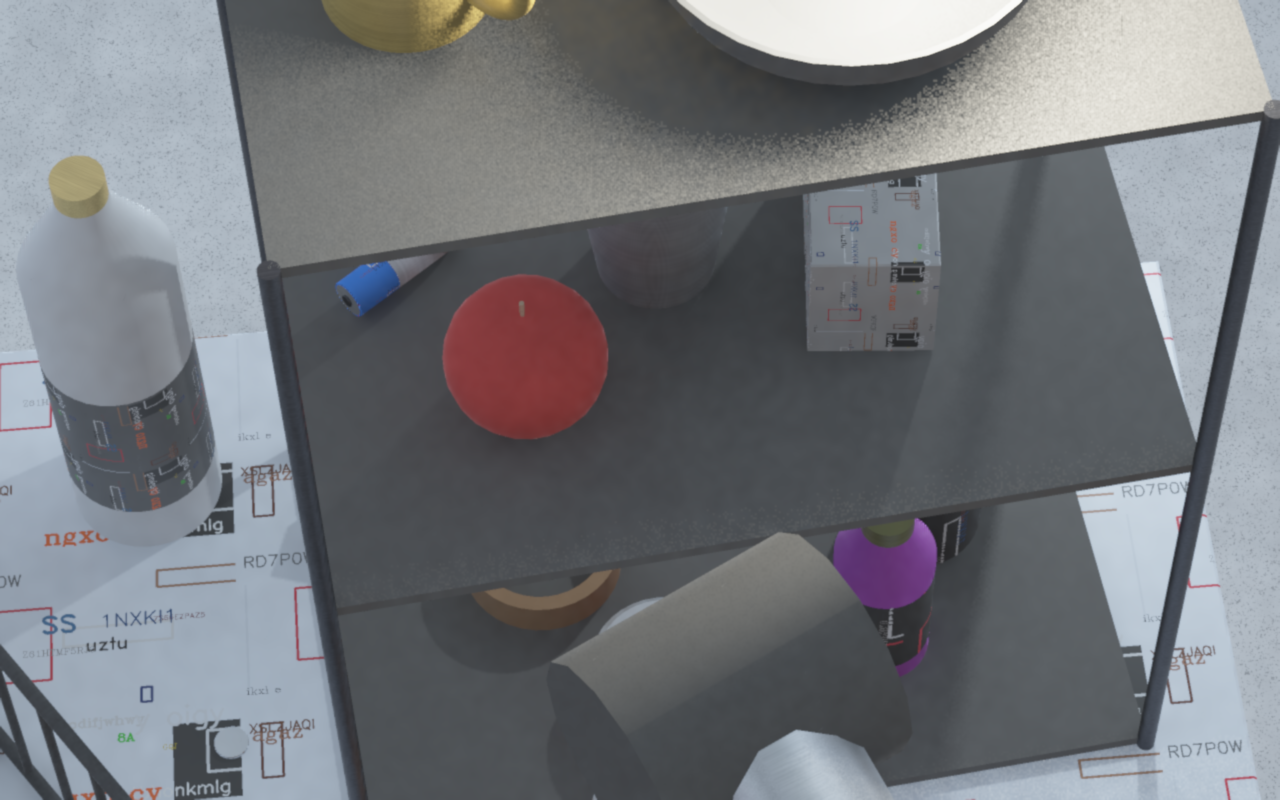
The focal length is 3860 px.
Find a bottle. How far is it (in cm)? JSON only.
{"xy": [119, 360], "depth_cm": 211.7}
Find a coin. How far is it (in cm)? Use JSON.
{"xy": [231, 742], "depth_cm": 221.1}
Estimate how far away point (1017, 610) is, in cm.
224.3
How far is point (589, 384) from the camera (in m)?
1.921
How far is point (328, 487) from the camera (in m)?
1.948
